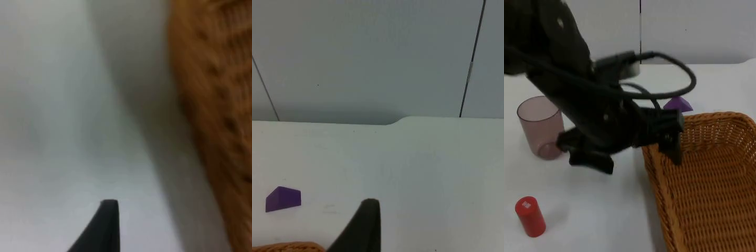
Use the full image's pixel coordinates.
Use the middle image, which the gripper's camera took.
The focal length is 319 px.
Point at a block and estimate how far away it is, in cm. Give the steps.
Location: (284, 199)
Edge pixels: (266, 200), (300, 194)
Apparent size = sqrt((300 - 266)^2 + (200 - 194)^2) = 35 px
True size: about 5.9 cm
Distance from the camera = focal length * true size / apparent size = 319 * 5.9 / 35 = 53.8 cm
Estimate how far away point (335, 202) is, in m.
0.560
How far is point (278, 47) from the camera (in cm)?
58.1
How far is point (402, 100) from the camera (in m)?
0.661
